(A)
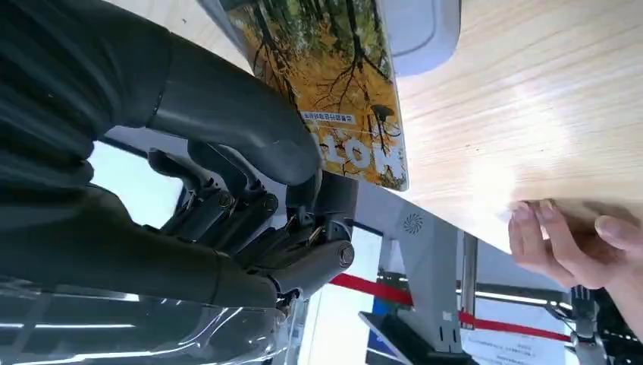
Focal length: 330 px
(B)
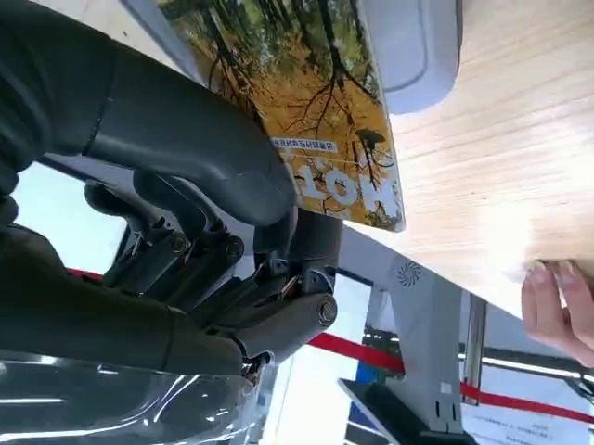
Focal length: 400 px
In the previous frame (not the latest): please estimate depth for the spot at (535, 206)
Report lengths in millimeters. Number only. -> 312
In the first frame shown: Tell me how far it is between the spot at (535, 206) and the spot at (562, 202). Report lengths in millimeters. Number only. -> 22
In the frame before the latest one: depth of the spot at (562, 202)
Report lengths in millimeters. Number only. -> 301
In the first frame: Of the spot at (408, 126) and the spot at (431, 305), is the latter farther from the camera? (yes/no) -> yes
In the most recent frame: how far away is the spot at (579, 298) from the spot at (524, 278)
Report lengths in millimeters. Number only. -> 44
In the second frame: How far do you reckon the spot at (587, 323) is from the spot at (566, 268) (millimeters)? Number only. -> 42
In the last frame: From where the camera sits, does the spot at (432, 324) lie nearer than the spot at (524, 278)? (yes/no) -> no
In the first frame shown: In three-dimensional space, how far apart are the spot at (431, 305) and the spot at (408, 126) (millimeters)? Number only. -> 1174
